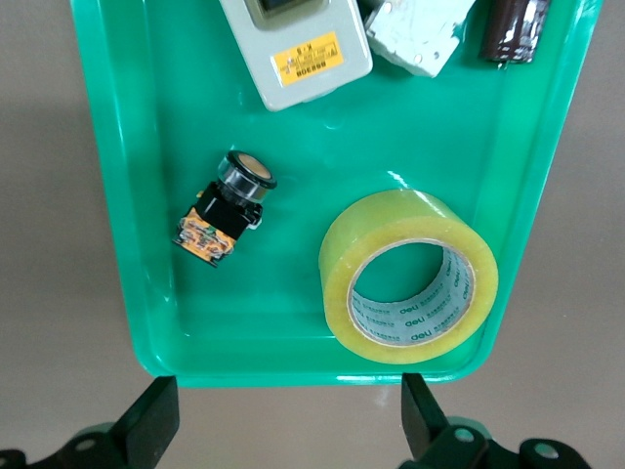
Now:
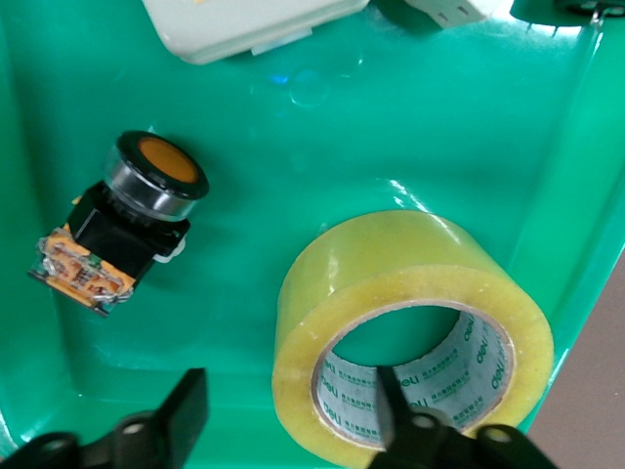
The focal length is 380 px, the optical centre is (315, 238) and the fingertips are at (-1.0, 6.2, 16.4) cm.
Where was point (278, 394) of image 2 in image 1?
[327, 307]
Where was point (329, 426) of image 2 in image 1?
[360, 330]
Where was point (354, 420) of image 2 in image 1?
[376, 330]
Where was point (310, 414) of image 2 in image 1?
[347, 321]
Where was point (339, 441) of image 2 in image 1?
[367, 340]
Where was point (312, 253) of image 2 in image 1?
[341, 220]
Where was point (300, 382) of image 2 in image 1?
[341, 298]
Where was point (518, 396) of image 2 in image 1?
[479, 302]
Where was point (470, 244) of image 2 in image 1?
[441, 207]
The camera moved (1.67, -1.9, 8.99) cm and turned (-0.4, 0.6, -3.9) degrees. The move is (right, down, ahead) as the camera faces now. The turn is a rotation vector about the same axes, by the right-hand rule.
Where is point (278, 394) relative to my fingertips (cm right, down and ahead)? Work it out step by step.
In image 1: (327, 307)
Lens distortion: small
Without the rotation = (327, 307) rotated by (0.4, -0.6, 3.9) degrees = (318, 305)
Disparity in y = 305 - 394 = -89 px
Pixels from centre = 305 - 238 = 67 px
Depth = (focal length * move down - pixels from centre * move ahead) / disparity = (380 * (-1.9) - 67 * 8.99) / (-89) = (-722 - 602.33) / (-89) = -1324.33 / (-89) = 14.9 cm
Right of the camera = (x - centre x) * depth / focal length = (278 - 315) * 14.9 / 380 = -1.5 cm
Down from the camera = (y - centre y) * depth / focal length = (394 - 238) * 14.9 / 380 = 6.1 cm
From the fingertips = (right, down, depth) - fingertips = (-1.5, 6.1, 14.9) - (-1.0, 6.2, 16.4) = (-0.5, -0.1, -1.5) cm
Would closing now pinch that exact spot? yes
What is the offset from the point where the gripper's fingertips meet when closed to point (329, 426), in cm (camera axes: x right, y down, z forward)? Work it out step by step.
In image 1: (360, 330)
Lens distortion: small
Without the rotation = (360, 330) rotated by (0.4, -0.6, 3.9) degrees = (350, 330)
Disparity in y = 330 - 426 = -96 px
Pixels from centre = 330 - 238 = 92 px
Depth = (focal length * move down - pixels from centre * move ahead) / disparity = (380 * (-1.9) - 92 * 8.99) / (-96) = (-722 - 827.08) / (-96) = -1549.08 / (-96) = 16.1 cm
Right of the camera = (x - centre x) * depth / focal length = (329 - 315) * 16.1 / 380 = 0.6 cm
Down from the camera = (y - centre y) * depth / focal length = (426 - 238) * 16.1 / 380 = 8.0 cm
From the fingertips = (right, down, depth) - fingertips = (0.6, 8.0, 16.1) - (-1.0, 6.2, 16.4) = (1.6, 1.8, -0.3) cm
Would closing now pinch that exact spot? maybe
